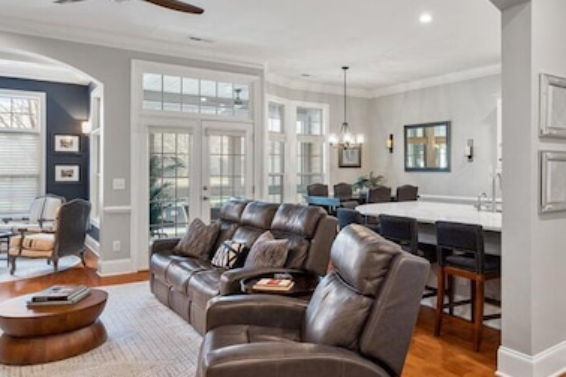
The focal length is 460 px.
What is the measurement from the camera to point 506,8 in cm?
280

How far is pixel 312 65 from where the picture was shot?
7609 millimetres

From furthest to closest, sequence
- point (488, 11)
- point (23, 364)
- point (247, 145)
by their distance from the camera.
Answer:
point (247, 145), point (488, 11), point (23, 364)

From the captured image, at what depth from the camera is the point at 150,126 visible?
663 cm

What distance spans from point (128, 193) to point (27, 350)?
315 centimetres

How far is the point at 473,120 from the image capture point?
739 cm

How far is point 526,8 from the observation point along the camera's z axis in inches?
105

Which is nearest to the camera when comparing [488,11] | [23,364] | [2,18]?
[23,364]

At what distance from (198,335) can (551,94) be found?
327 cm

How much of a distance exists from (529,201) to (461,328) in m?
1.64

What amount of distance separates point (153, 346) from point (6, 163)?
5.89 meters

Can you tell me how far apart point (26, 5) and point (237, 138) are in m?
3.05

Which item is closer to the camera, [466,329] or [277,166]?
[466,329]

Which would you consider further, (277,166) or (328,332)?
(277,166)

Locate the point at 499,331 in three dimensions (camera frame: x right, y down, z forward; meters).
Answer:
(1.88, 1.25, 3.81)

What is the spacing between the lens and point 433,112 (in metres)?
8.21

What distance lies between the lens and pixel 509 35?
9.18ft

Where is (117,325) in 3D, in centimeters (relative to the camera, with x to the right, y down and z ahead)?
(-140, 119, 435)

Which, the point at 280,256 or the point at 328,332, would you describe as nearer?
the point at 328,332

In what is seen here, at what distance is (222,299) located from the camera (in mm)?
2768

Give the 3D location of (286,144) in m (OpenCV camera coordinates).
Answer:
(0.11, -0.86, 8.90)

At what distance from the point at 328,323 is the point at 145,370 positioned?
5.82ft

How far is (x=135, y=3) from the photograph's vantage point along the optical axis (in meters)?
5.01
